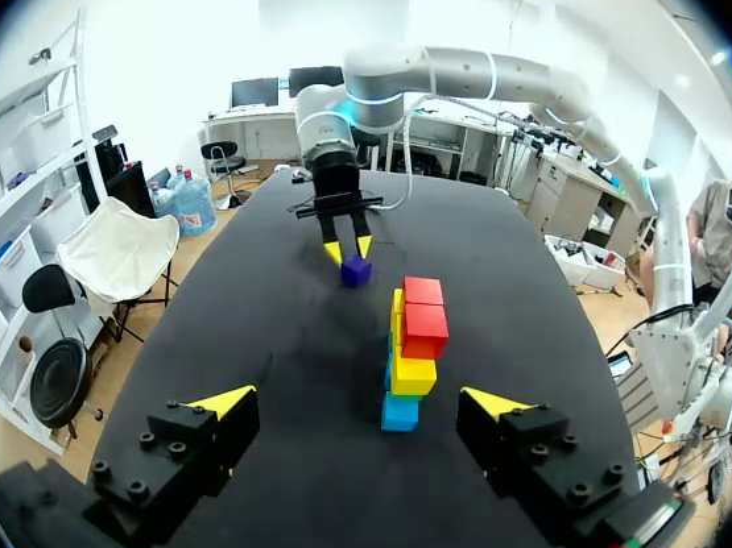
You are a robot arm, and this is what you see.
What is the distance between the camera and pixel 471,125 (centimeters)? Approximately 222.0 centimeters.
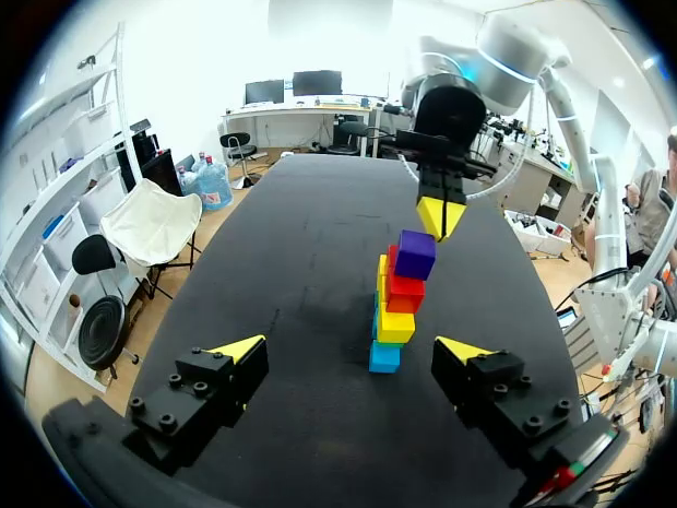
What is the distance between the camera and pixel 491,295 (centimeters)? Approximately 32.4 centimeters.
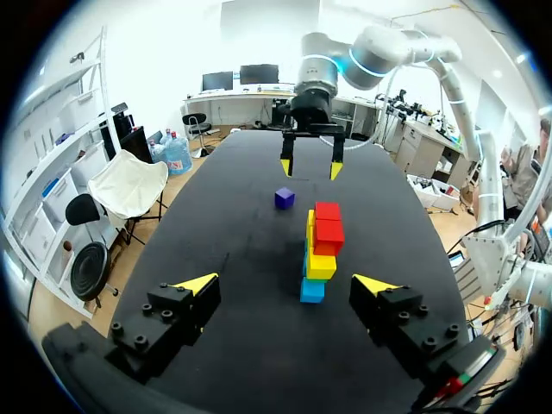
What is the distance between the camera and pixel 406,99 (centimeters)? Approximately 175.3 centimeters.
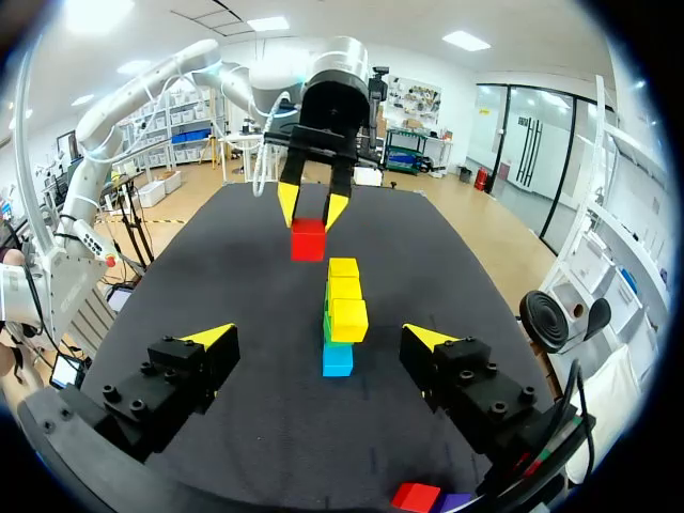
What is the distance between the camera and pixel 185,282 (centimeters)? Approximately 32.2 centimeters.
